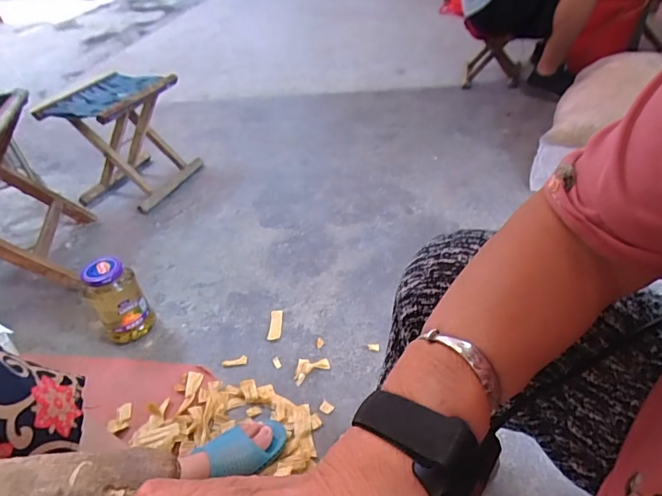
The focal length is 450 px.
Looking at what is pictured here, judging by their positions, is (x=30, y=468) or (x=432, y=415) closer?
(x=432, y=415)

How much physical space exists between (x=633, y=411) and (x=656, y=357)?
0.042 m

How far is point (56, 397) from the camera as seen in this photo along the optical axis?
56.0cm

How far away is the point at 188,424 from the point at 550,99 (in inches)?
75.24

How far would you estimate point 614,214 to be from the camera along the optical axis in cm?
23.6

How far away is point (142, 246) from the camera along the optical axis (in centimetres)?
124.9

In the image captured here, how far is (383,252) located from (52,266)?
0.777m

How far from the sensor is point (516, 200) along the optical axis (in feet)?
4.176

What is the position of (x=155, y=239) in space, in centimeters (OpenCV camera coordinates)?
(-48.2, -2.2, 125.8)

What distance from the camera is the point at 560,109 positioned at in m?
1.447

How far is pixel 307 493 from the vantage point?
0.209 m

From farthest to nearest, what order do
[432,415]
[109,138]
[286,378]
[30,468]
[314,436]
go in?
1. [109,138]
2. [286,378]
3. [314,436]
4. [30,468]
5. [432,415]

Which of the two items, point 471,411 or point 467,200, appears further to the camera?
point 467,200

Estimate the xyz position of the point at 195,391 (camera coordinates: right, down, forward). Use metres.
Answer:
(-0.246, 0.263, 0.831)

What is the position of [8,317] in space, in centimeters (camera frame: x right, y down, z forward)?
(-73.8, 16.0, 106.8)

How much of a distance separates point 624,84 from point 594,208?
137.6 cm

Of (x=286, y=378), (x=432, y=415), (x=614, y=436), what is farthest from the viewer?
(x=286, y=378)

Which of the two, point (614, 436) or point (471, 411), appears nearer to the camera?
point (471, 411)

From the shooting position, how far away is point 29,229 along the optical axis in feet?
4.531

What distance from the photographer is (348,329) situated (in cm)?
91.5

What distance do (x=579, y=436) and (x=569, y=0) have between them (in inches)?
77.02

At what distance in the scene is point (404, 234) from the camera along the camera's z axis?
1.171 meters

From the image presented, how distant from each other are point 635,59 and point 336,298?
1.207 metres
